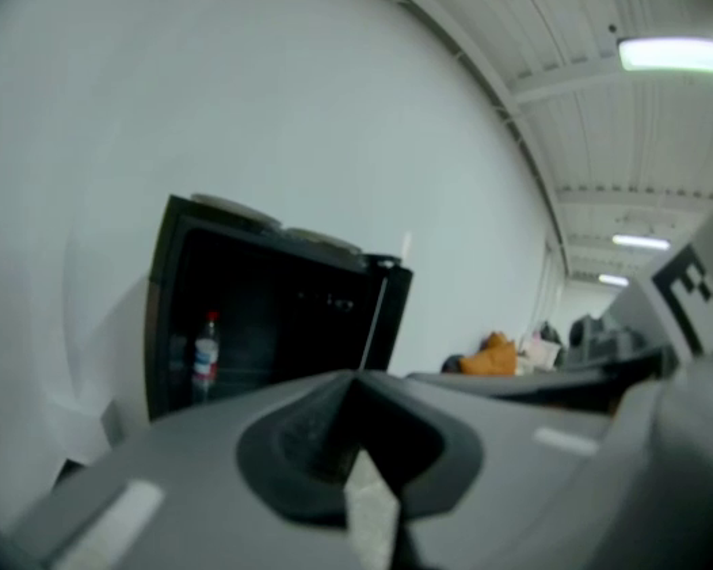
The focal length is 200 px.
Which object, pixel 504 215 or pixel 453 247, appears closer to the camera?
pixel 453 247

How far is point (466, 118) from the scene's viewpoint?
1041 mm

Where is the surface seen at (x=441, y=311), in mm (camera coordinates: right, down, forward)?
(484, 154, 1123)

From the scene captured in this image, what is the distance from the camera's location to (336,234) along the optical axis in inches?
28.34

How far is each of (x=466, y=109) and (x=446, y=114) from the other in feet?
1.057

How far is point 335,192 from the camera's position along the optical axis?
27.09 inches

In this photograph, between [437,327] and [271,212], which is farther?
[437,327]

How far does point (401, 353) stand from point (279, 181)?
937 millimetres

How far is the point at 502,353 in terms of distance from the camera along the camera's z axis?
1.259 metres

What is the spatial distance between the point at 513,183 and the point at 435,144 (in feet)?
3.895

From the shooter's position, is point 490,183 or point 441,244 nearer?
point 441,244

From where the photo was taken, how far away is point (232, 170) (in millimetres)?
501

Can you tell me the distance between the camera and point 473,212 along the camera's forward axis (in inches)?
45.97

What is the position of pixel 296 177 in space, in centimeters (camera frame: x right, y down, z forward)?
(-20.0, -35.6, 60.7)

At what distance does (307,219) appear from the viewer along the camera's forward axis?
0.655 m

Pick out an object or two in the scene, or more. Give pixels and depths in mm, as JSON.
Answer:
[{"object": "bottle", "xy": [204, 360], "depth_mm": 454}]

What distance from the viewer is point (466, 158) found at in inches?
42.38

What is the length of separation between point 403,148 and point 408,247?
0.464m
